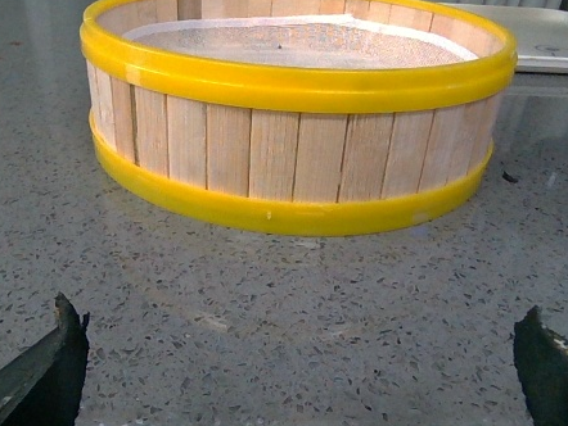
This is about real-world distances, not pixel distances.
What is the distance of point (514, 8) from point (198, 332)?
730mm

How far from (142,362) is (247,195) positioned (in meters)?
0.081

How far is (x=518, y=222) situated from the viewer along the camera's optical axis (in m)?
0.237

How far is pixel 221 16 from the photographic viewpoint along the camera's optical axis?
360 mm

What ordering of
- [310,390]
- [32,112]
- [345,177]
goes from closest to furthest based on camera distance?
[310,390], [345,177], [32,112]

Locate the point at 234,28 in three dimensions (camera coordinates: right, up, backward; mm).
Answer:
(-35, 130, -365)

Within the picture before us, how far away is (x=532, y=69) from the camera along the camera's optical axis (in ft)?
1.552

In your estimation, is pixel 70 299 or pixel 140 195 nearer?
pixel 70 299

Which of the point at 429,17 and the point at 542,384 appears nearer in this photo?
the point at 542,384

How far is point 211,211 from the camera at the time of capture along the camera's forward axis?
21.2 centimetres

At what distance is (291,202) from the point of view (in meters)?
0.204

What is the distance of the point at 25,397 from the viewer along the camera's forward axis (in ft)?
0.236

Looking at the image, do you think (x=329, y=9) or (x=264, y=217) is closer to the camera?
(x=264, y=217)

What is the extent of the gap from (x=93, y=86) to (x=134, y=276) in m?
0.104

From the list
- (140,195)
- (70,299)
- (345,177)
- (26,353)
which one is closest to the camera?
(26,353)

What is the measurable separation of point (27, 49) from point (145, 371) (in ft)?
1.299

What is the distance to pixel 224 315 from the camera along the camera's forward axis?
16.8 centimetres

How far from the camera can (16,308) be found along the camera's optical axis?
0.161 meters

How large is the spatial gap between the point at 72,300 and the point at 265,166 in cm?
8.5

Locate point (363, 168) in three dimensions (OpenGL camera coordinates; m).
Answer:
(0.030, 0.017, -0.201)

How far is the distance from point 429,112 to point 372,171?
0.030 m

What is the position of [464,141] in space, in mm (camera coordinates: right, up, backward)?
(75, 30, -221)

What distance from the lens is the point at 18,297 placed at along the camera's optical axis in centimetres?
16.6
